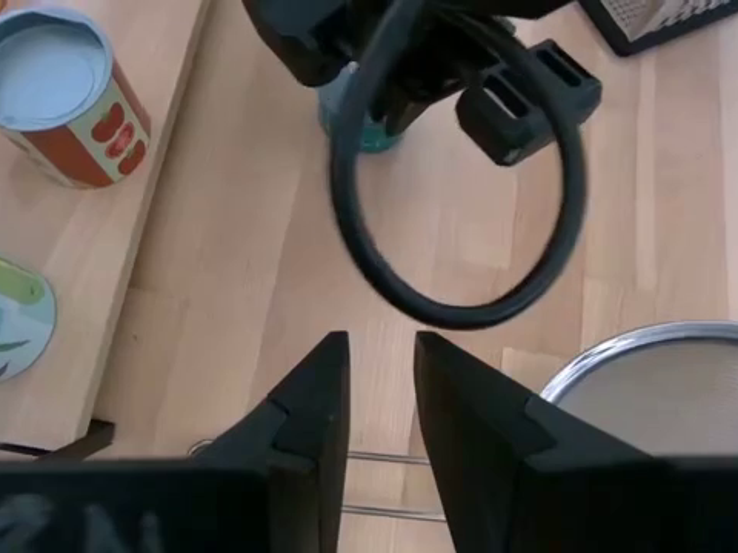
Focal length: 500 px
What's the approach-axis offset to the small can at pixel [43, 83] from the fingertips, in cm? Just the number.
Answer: 14.3
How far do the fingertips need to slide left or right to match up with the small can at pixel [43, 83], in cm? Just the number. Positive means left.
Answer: 14.4
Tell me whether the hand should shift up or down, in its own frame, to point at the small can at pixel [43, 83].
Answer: up
